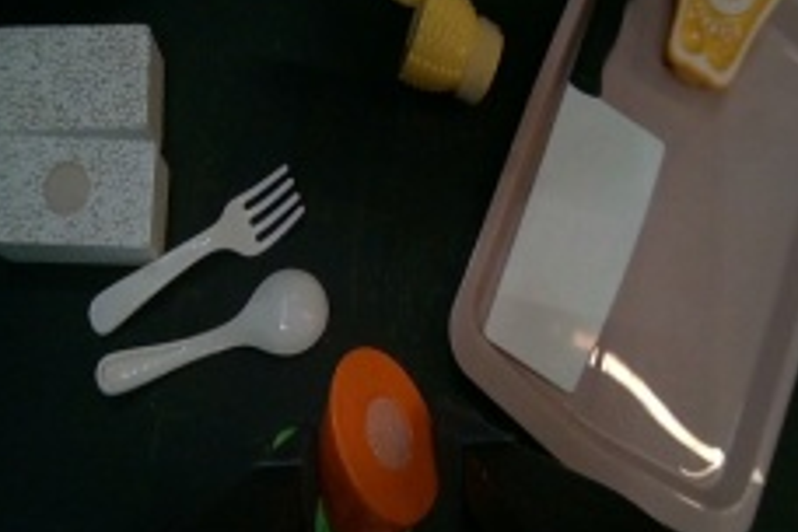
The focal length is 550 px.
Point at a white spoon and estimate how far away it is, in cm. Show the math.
Location: (288, 313)
Endpoints: (128, 390), (323, 295)
Size in pixels = √((323 − 128)² + (390 − 295)²) = 217 px
Actual size ≈ 8.2 cm
Depth = focal length × actual size / size in pixels = 550 × 8.2 / 217 = 20.8 cm
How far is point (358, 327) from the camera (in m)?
0.222
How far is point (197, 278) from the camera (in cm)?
22.2
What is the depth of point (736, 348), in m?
0.227
